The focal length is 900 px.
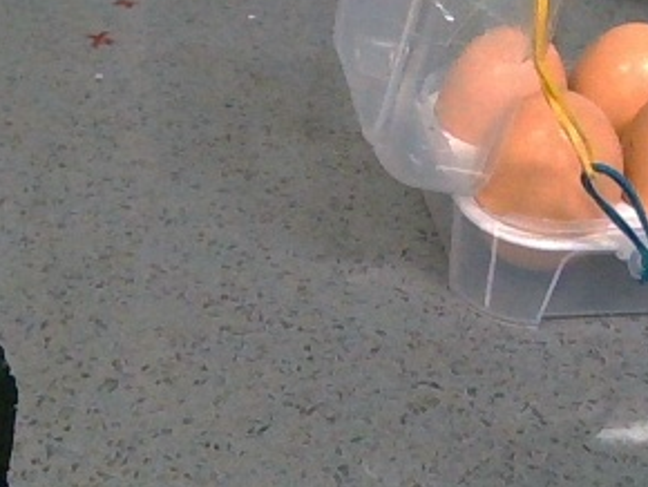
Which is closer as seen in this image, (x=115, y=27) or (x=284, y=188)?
(x=284, y=188)

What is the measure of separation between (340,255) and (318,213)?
0.080 feet

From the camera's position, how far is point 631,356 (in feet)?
0.842

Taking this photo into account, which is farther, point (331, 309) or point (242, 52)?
point (242, 52)

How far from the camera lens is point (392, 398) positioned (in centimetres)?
23.7

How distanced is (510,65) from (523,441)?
9.6 centimetres

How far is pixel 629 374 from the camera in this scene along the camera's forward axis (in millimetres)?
250

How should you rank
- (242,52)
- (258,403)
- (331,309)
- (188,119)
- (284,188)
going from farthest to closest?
(242,52)
(188,119)
(284,188)
(331,309)
(258,403)

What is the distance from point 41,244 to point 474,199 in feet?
0.444

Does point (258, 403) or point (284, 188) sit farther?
point (284, 188)

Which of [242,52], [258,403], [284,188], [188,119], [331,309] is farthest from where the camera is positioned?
[242,52]

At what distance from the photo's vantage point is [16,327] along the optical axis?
9.78 inches

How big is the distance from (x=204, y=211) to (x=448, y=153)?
0.300 ft

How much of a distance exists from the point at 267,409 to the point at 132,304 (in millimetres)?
57

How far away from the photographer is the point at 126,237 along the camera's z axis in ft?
0.942

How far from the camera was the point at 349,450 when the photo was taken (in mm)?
221

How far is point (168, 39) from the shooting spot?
421 mm

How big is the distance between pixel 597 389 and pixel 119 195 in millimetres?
167

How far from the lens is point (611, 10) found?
1.603 ft

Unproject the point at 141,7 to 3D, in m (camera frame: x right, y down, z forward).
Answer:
(-0.094, -0.122, 0.451)

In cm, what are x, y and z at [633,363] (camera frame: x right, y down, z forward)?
(8.7, 3.3, 25.4)

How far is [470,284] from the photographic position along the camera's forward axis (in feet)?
0.872

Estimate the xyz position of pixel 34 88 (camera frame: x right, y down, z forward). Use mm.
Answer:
(-122, -66, 370)
